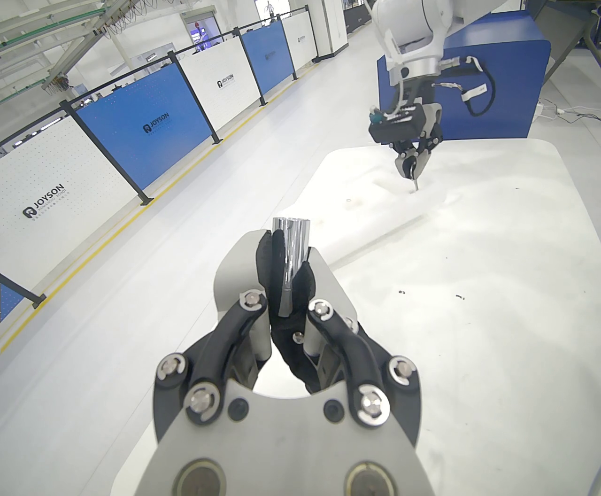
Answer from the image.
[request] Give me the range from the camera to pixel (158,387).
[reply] 7 cm
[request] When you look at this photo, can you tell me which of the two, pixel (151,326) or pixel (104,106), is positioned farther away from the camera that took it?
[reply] pixel (104,106)
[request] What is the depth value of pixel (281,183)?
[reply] 198 cm
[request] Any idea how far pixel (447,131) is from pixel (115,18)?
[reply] 580 cm
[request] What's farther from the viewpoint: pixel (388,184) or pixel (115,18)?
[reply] pixel (115,18)
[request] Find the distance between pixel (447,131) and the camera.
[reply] 65 cm
